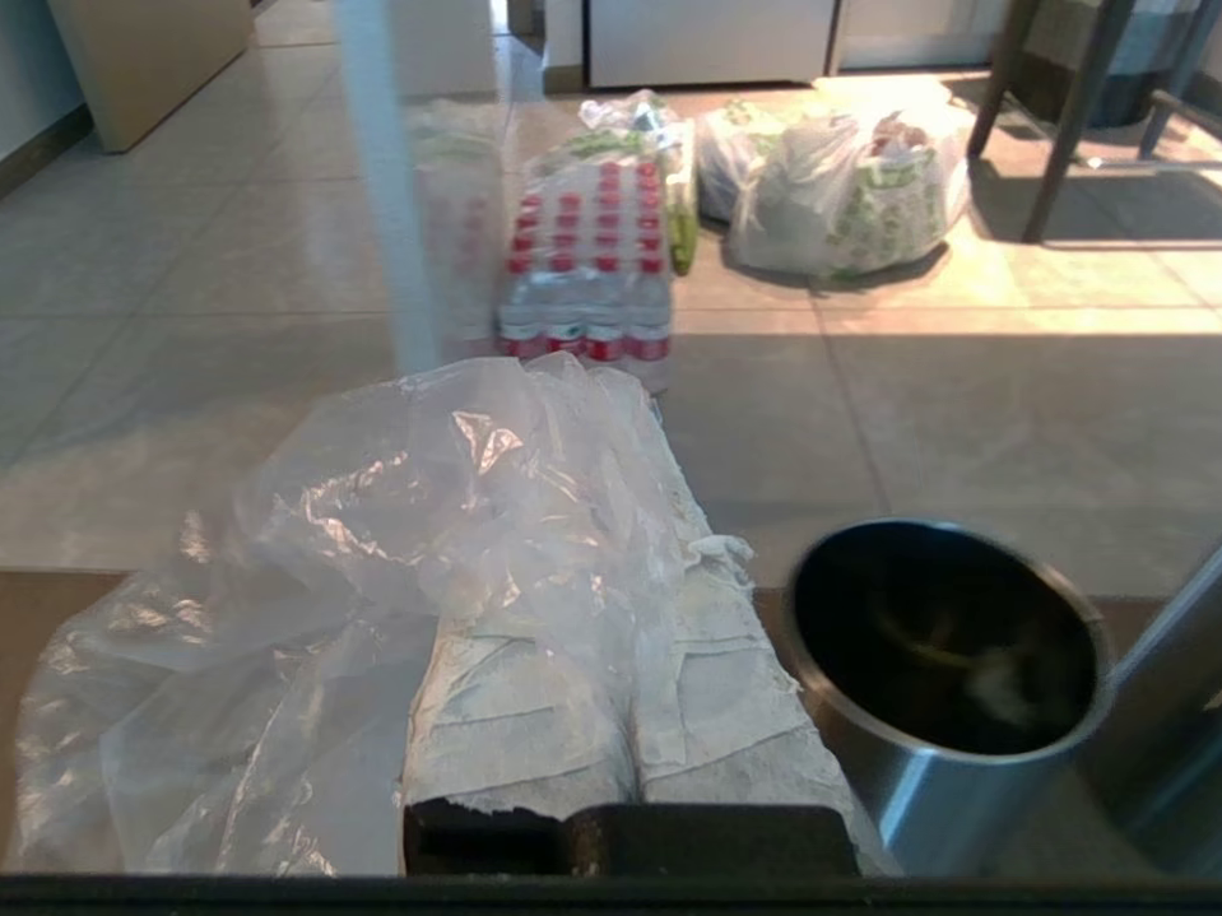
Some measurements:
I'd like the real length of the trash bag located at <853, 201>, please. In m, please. Approximately 0.38 metres.
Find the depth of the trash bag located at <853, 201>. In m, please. It's 1.35 metres away.
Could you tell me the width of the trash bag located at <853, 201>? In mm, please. I'd put it at 268 millimetres.
